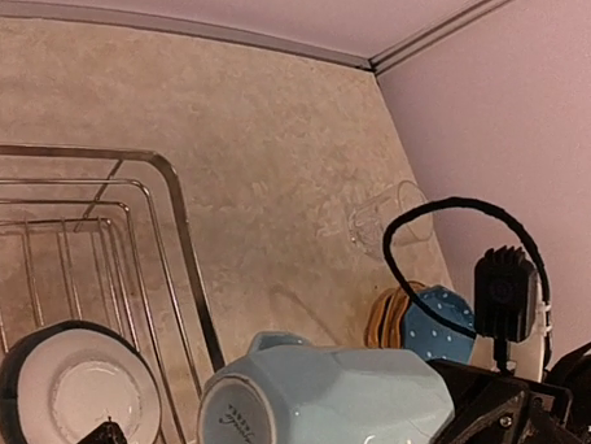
1. How far does the point at (132, 21) lie from the point of view of this shot?
[1] 18.0 inches
[2] 11.9 inches
[3] 7.9 inches
1
2. Now find how far the point at (526, 342) is from the point at (100, 182).
[1] 41.5 inches
[2] 7.1 inches
[3] 23.0 inches
[4] 12.8 inches
4
3. Please compare the point at (526, 342) and the point at (437, 156) and say which is nearer to the camera.
[1] the point at (437, 156)
[2] the point at (526, 342)
2
4. What's the depth of the point at (414, 136) in this frame?
[1] 13.5 inches
[2] 34.9 inches
[3] 8.4 inches
[4] 21.7 inches
2
5. Estimate the camera's range to the point at (100, 182).
[1] 13.3 inches
[2] 7.4 inches
1
6. depth from camera for the point at (430, 120)
[1] 33.7 inches
[2] 23.7 inches
1
7. How far is it from the point at (414, 136) over to the point at (430, 120)?
[1] 4.3 inches
[2] 9.4 inches
[3] 2.0 inches
3
